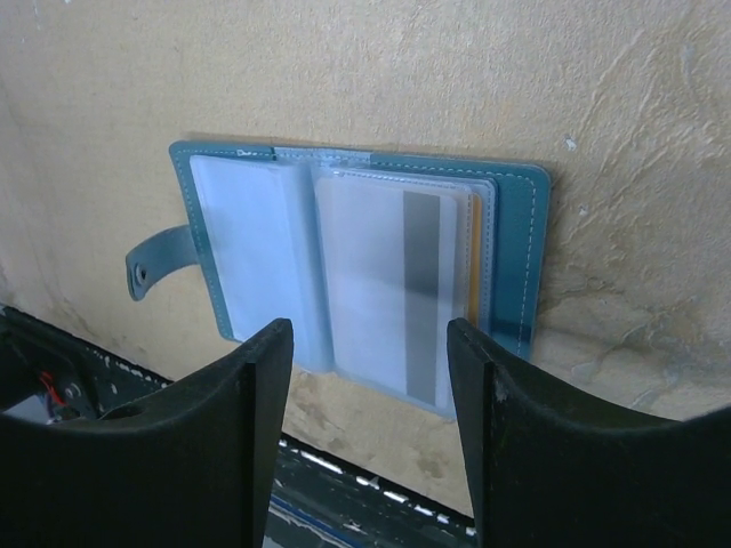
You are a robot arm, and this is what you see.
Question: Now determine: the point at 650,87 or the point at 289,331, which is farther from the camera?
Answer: the point at 289,331

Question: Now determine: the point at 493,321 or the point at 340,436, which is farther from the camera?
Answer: the point at 340,436

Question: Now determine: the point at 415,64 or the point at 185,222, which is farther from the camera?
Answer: the point at 185,222

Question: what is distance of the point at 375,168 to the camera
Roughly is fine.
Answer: 15 centimeters

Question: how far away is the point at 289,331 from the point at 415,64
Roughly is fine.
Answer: 9 centimeters

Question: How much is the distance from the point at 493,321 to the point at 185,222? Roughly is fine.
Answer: 16 centimeters

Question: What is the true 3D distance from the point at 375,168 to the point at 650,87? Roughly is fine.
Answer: 8 centimeters

